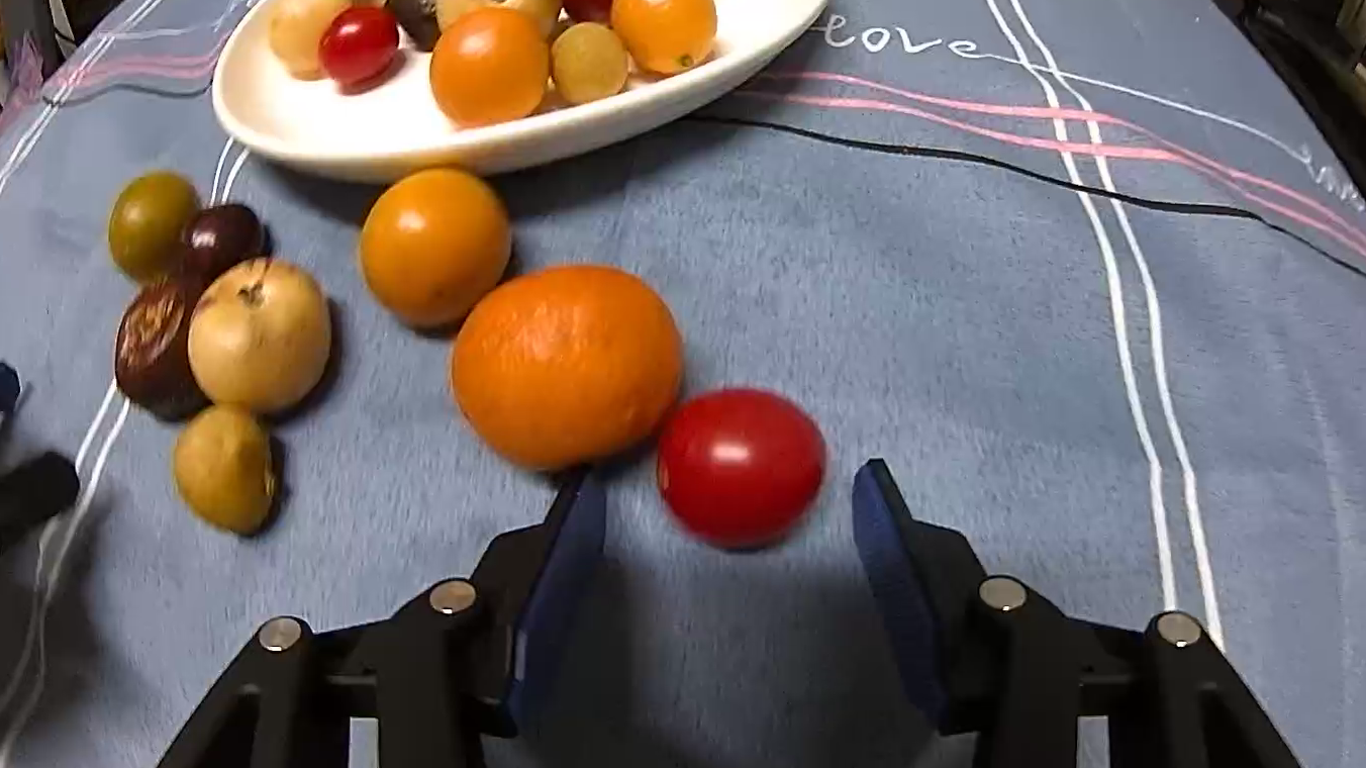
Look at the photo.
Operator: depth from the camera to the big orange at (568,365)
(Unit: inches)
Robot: 4 inches
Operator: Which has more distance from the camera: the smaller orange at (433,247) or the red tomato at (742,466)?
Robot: The smaller orange
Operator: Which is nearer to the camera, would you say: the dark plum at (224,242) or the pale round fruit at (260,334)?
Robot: The pale round fruit
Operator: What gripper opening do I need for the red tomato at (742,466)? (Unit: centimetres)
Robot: 3 centimetres
